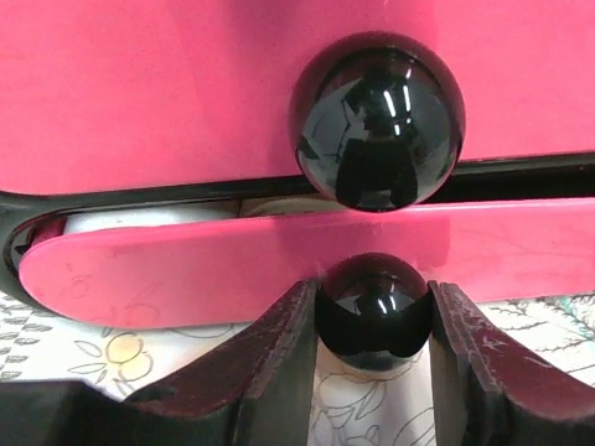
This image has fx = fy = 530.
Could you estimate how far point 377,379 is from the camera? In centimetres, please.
15.9 centimetres
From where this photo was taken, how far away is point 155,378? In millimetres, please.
167 millimetres
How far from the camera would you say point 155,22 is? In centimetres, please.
9.2 centimetres
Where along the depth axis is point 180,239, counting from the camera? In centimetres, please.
13.3 centimetres
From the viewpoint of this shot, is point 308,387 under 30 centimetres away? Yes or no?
yes
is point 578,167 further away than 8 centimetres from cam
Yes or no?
yes
